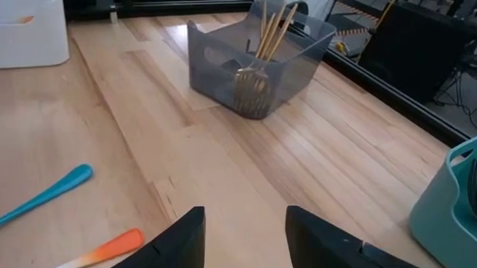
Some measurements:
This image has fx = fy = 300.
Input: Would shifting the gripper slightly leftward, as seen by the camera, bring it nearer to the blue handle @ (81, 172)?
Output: yes
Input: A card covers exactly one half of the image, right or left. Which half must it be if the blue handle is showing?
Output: right
